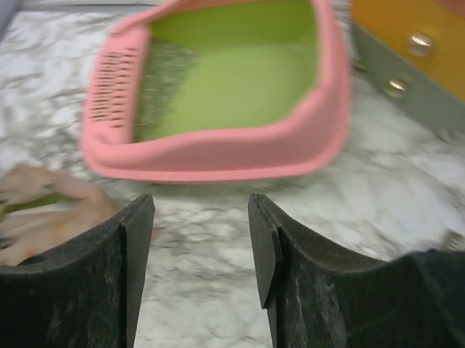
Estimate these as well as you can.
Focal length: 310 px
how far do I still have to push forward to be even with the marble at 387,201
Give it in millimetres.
127 millimeters
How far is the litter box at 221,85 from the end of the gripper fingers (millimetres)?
391 millimeters
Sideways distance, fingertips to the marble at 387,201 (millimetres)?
231 millimeters to the right
